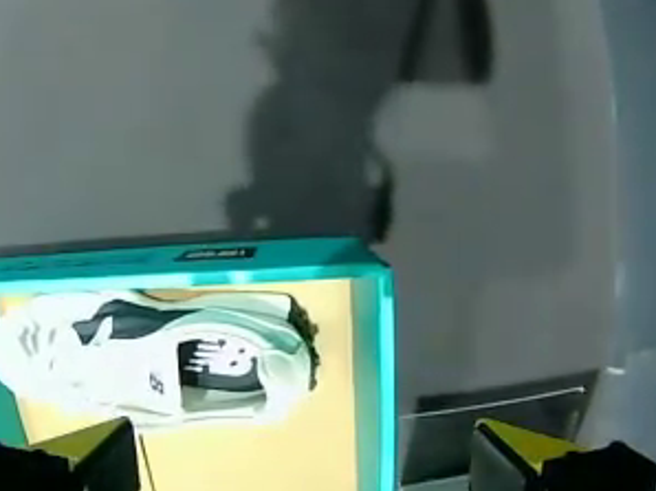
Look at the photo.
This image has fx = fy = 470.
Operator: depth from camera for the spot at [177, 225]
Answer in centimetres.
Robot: 39.1 centimetres
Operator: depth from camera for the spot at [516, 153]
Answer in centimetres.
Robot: 40.4 centimetres
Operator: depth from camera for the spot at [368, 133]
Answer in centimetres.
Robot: 39.3 centimetres
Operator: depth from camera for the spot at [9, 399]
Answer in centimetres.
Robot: 38.3 centimetres
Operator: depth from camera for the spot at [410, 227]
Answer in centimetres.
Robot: 40.6 centimetres
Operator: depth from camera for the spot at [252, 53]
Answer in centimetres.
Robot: 37.7 centimetres
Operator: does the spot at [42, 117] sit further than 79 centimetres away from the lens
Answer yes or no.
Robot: no
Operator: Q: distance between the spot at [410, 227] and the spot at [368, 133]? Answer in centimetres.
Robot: 9.0 centimetres
